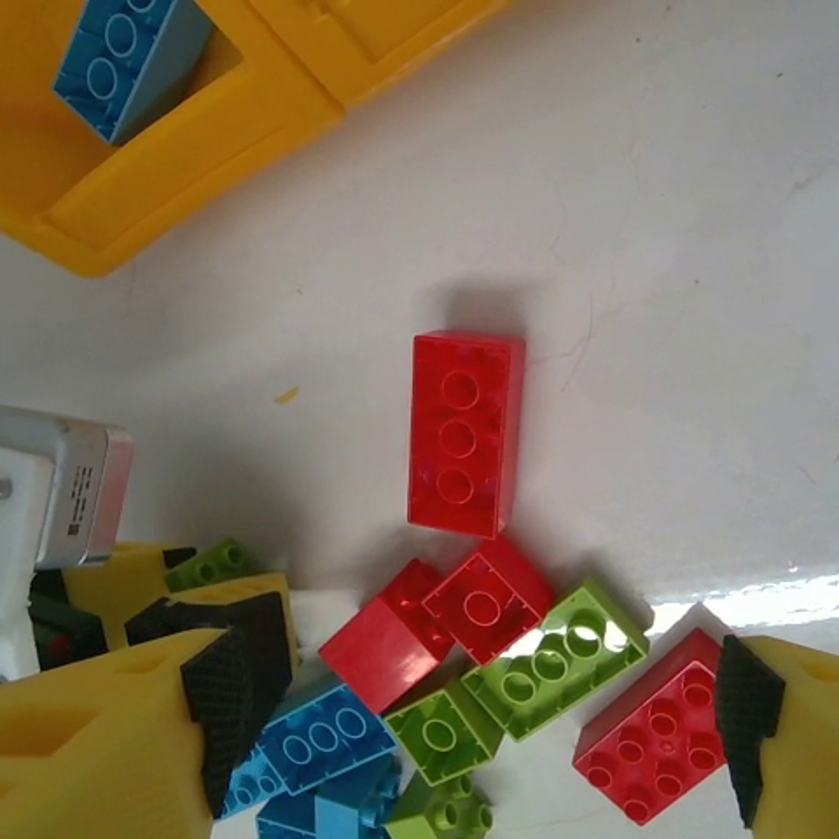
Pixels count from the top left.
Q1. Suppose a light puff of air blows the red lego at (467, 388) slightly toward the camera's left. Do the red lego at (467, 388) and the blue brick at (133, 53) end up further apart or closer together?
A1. closer together

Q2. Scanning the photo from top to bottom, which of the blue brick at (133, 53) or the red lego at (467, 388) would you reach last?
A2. the red lego

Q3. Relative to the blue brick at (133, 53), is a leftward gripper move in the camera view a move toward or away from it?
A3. toward

